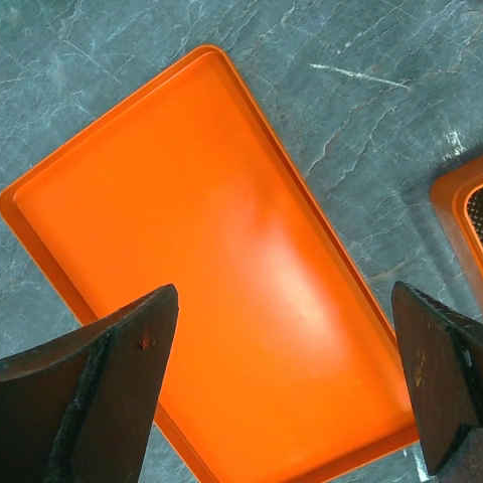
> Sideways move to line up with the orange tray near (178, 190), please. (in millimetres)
left: 77
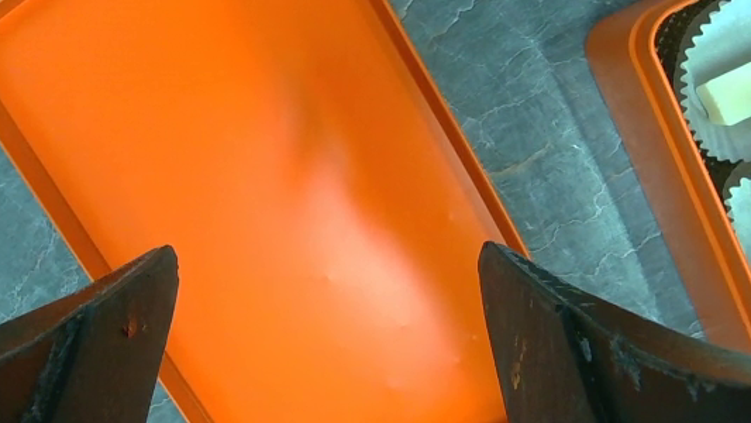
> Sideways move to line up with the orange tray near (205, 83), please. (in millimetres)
left: 62
